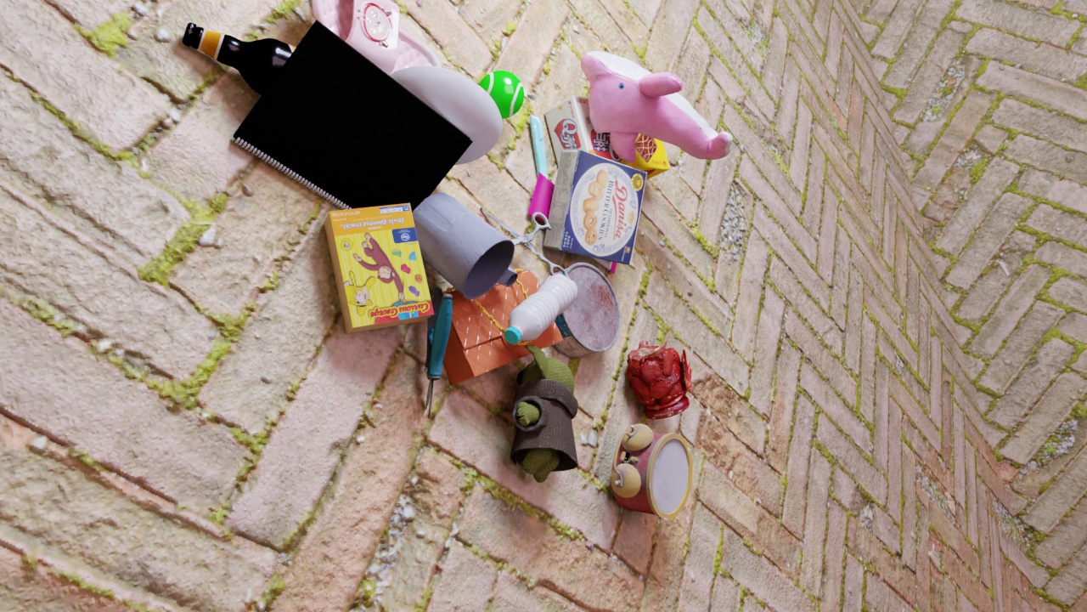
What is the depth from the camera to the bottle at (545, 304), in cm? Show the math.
Edge pixels: (507, 342), (571, 279)
Actual size parallel to the image plane ≈ 11.0 cm
Size in pixels = sqrt((571 - 507)^2 + (342 - 279)^2) = 90 px
Focal length ≈ 780 px
Distance = focal length * actual size / size in pixels = 780 * 11.0 / 90 = 95.3 cm
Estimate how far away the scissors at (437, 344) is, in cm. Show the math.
Edge pixels: (447, 292), (426, 415)
Actual size parallel to the image plane ≈ 13.8 cm
Size in pixels = sqrt((447 - 426)^2 + (415 - 292)^2) = 125 px
Distance = focal length * actual size / size in pixels = 780 * 13.8 / 125 = 86.1 cm
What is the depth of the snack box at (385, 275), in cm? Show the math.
Edge pixels: (367, 207), (390, 326)
Actual size parallel to the image plane ≈ 13.2 cm
Size in pixels = sqrt((390 - 367)^2 + (326 - 207)^2) = 121 px
Distance = focal length * actual size / size in pixels = 780 * 13.2 / 121 = 85.1 cm
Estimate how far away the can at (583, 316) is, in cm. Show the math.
Edge pixels: (583, 262), (583, 357)
Actual size parallel to the image plane ≈ 13.5 cm
Size in pixels = 357 - 262 = 95 px
Distance = focal length * actual size / size in pixels = 780 * 13.5 / 95 = 110.8 cm
